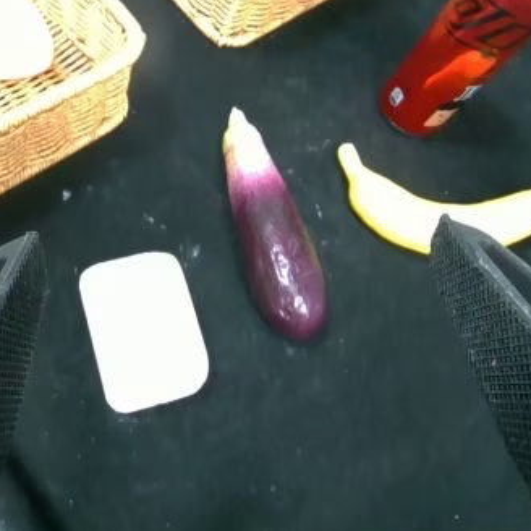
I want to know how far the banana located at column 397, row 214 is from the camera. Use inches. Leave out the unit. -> 14.3
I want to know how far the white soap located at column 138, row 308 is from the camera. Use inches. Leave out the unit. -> 11.7
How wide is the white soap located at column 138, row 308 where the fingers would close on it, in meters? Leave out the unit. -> 0.060
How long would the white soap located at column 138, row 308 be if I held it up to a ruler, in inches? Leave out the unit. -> 3.3
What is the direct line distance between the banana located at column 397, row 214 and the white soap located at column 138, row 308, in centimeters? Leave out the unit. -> 19.5
